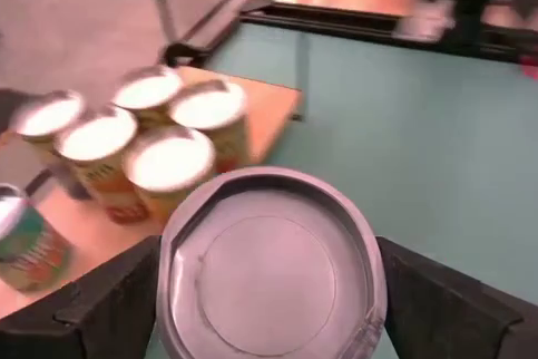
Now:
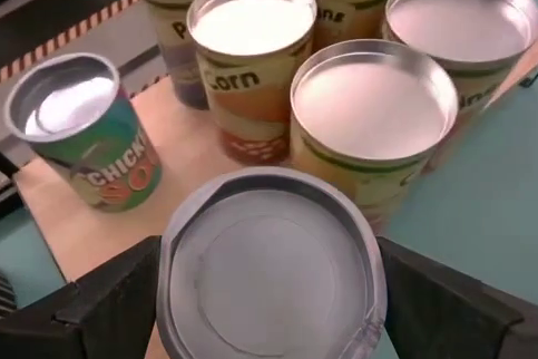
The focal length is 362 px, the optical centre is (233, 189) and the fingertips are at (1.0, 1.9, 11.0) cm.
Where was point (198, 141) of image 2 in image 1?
[93, 221]
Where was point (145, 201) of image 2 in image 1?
[62, 276]
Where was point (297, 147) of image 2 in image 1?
[149, 203]
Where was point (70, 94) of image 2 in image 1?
out of view
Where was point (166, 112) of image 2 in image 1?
[64, 209]
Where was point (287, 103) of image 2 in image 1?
[126, 178]
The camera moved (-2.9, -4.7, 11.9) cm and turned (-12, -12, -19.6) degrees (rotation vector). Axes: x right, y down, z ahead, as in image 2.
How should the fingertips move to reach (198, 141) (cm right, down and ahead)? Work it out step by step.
In image 1: (93, 221)
Lens distortion: small
Corrected for the turn = (93, 221) rotated by (12, 12, 19.6) degrees = (182, 112)
Shift in y = 112 - 141 = -29 px
Pixels from centre = 112 - 189 = -77 px
Depth = (focal length * move down - pixels from centre * move ahead) / shift = (362 * (-4.7) - (-77) * 11.9) / (-29) = (-1701.4 - (-916.3)) / (-29) = -785.1 / (-29) = 27.1 cm
Right of the camera = (x - centre x) * depth / focal length = (198 - 233) * 27.1 / 362 = -2.6 cm
Down from the camera = (y - centre y) * depth / focal length = (141 - 189) * 27.1 / 362 = -3.6 cm
From the fingertips = (right, down, depth) - fingertips = (-2.6, -3.6, 27.1) - (1.0, 1.9, 11.0) = (-3.6, -5.5, 16.1) cm
Would the fingertips close on that exact spot? no
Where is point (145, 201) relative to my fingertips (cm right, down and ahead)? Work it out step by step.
In image 1: (62, 276)
Lens distortion: small
Corrected for the turn = (62, 276) rotated by (12, 12, 19.6) degrees = (143, 152)
Shift in y = 152 - 201 = -49 px
Pixels from centre = 152 - 189 = -37 px
Depth = (focal length * move down - pixels from centre * move ahead) / shift = (362 * (-4.7) - (-37) * 11.9) / (-49) = (-1701.4 - (-440.3)) / (-49) = -1261.1 / (-49) = 25.7 cm
Right of the camera = (x - centre x) * depth / focal length = (145 - 233) * 25.7 / 362 = -6.2 cm
Down from the camera = (y - centre y) * depth / focal length = (201 - 189) * 25.7 / 362 = 0.9 cm
From the fingertips = (right, down, depth) - fingertips = (-6.2, 0.9, 25.7) - (1.0, 1.9, 11.0) = (-7.2, -1.0, 14.7) cm
Would the fingertips close on that exact spot? no
